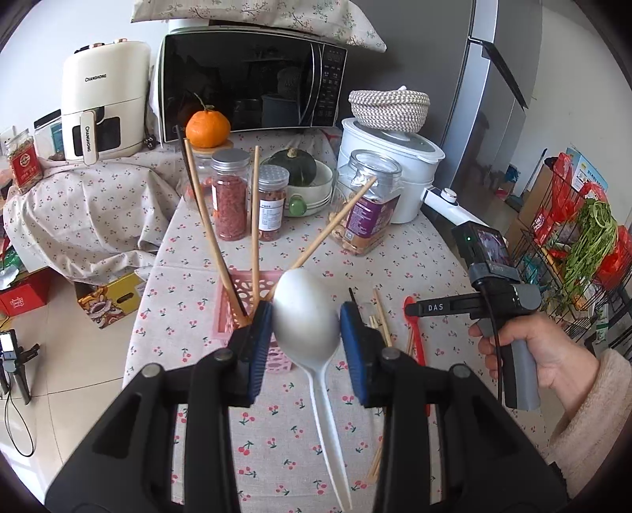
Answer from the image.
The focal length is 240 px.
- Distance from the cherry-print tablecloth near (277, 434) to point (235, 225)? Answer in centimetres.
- It's about 31.0 centimetres.
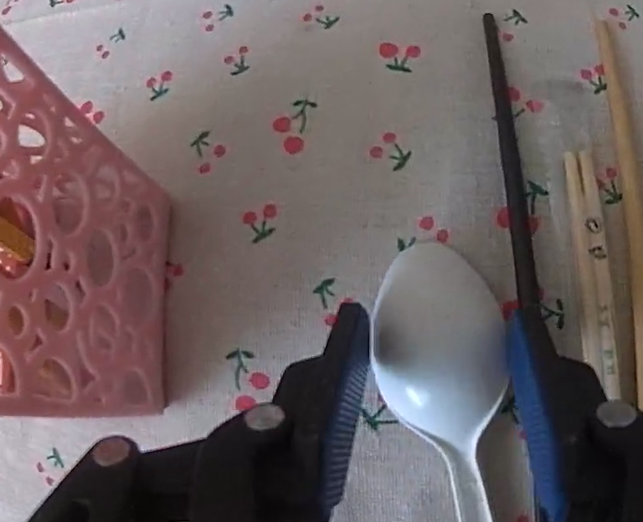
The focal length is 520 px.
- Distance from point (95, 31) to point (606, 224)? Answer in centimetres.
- It's about 20.1 centimetres.
